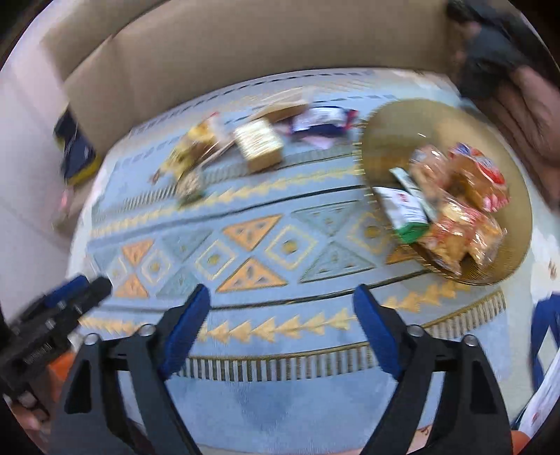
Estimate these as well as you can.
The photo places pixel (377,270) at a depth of 21.9cm.
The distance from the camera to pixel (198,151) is 32.0cm.
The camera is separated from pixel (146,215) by 32.8cm.
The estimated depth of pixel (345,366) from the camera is 17.9cm.
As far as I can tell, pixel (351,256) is 23.3cm from the camera.
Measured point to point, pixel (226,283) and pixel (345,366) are 16.7cm apart.
